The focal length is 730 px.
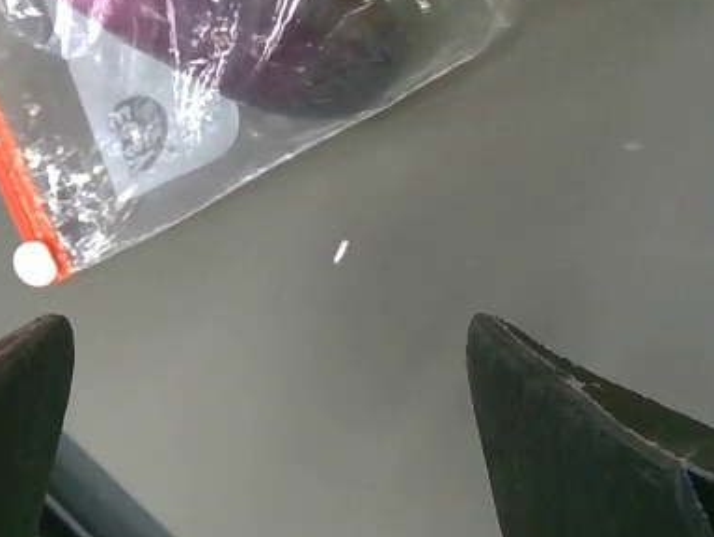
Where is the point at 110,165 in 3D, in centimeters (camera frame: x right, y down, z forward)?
(-8.5, -3.6, 24.4)

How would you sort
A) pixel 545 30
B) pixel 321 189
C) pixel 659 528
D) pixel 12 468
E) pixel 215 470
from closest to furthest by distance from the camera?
pixel 659 528 → pixel 12 468 → pixel 545 30 → pixel 321 189 → pixel 215 470

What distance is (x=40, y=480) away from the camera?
12.6 cm

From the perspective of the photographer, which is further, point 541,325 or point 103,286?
point 103,286

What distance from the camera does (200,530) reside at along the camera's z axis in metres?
0.25

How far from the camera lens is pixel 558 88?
0.21 meters

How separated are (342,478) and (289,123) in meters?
0.11

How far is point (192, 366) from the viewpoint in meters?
0.25

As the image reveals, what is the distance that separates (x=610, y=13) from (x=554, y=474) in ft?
0.47

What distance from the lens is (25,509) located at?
0.12m

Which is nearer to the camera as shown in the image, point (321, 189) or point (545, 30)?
point (545, 30)

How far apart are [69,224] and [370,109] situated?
115mm

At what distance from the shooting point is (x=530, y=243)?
0.21 metres

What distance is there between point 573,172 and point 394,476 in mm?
106

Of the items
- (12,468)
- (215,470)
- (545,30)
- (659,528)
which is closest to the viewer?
(659,528)

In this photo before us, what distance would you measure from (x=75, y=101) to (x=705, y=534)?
23.3 cm

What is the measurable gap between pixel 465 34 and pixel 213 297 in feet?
0.38

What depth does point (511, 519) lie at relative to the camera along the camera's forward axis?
0.13m

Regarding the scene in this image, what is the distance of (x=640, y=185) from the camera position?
0.21 metres

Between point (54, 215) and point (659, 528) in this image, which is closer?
point (659, 528)

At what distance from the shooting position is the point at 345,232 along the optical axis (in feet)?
0.75

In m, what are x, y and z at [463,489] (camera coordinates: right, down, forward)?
(0.032, 0.066, 0.228)

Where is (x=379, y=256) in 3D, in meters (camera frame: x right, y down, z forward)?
(0.006, -0.004, 0.226)
